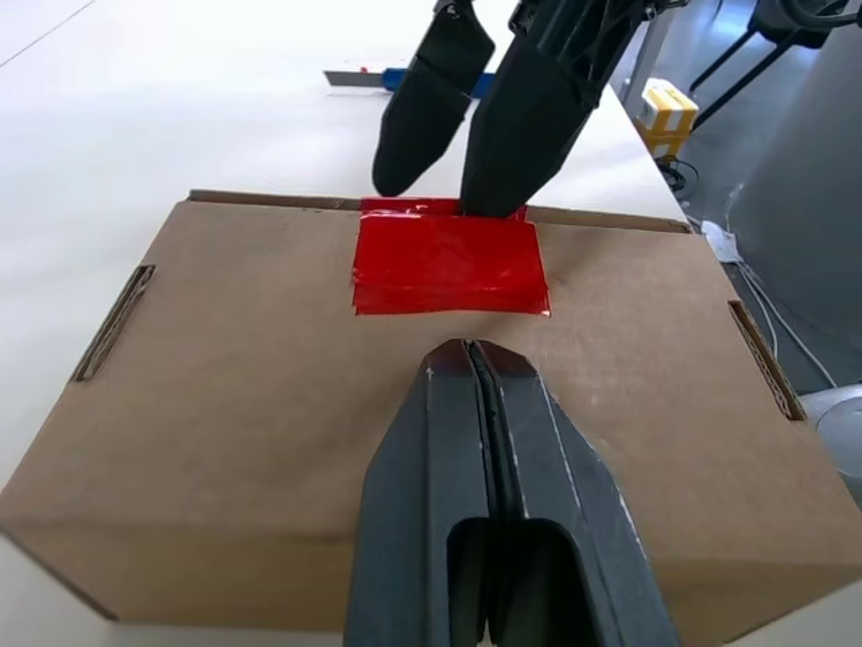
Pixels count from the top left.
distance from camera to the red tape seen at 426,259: 0.126 m
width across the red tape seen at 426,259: 0.044 m
